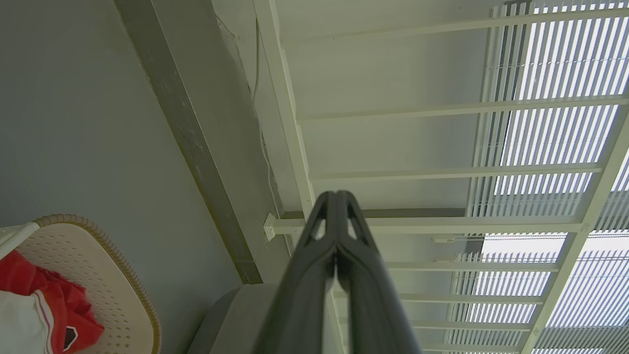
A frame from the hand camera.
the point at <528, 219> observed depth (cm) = 90
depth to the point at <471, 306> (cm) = 118
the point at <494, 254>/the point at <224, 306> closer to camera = point at <224, 306>
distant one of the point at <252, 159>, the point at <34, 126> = point at <252, 159>
